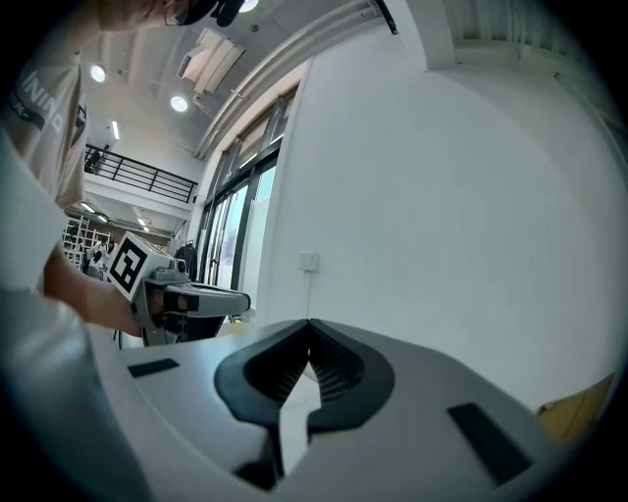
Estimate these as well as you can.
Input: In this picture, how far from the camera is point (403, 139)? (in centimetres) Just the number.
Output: 48.1
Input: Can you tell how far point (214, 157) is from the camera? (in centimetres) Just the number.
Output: 351.8
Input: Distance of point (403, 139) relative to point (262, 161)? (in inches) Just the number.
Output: 68.7
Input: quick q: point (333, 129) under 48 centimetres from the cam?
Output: nope
